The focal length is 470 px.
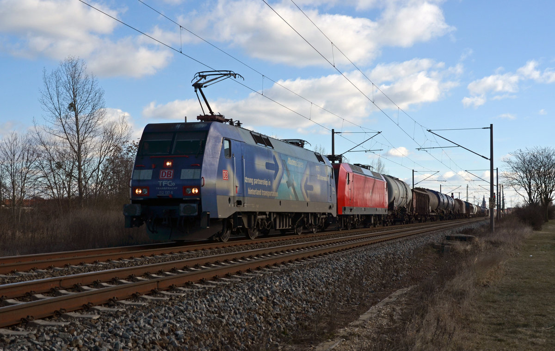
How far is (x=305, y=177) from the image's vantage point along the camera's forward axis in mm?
20297

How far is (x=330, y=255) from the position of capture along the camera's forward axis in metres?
13.3

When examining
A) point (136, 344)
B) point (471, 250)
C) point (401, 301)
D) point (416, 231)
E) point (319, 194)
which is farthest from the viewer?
point (416, 231)

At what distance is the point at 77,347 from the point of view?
4.66 m

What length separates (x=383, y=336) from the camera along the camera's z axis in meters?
6.26

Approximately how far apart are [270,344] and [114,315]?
195 cm

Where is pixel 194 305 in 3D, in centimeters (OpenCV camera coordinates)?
(-113, 177, 643)

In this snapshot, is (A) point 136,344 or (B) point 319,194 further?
(B) point 319,194

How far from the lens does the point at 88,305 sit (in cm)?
595

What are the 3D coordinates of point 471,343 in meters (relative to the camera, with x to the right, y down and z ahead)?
(2.66, 2.31, 6.49)

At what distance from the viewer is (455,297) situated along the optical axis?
30.4ft

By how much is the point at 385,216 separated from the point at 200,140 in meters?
26.2

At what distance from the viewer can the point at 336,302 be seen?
845 centimetres

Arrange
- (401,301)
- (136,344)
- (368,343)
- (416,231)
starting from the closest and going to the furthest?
(136,344)
(368,343)
(401,301)
(416,231)

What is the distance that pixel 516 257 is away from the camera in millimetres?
17844

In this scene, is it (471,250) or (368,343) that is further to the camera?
(471,250)

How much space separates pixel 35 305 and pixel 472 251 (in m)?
15.6

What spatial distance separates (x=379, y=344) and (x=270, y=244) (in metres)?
9.56

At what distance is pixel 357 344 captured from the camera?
19.5ft

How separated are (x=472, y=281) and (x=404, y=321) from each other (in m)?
3.85

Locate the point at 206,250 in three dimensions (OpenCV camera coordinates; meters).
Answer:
(-1.90, 2.00, 12.70)

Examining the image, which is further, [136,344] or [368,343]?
[368,343]

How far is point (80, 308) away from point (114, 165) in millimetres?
25500
